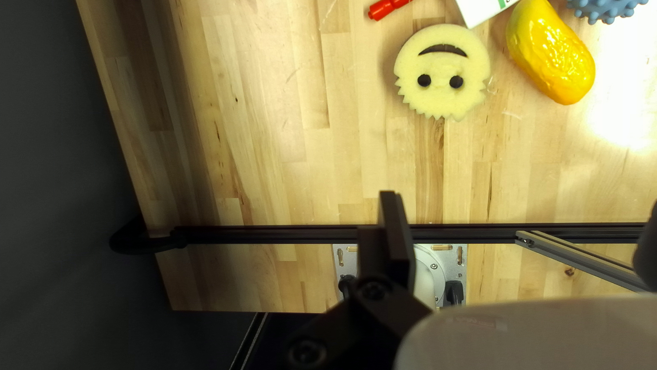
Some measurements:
[request] What's the span of the mango along its longest direction? In centimetres, please. Reply in plain English.
[reply] Somewhere around 11.4 centimetres.
[request] For the log: distance between the yellow smiley sponge located at (x=444, y=66) and the mango located at (x=554, y=53)? In centimetres, please. Reply in plain English.
[reply] Somewhere around 10.7 centimetres.
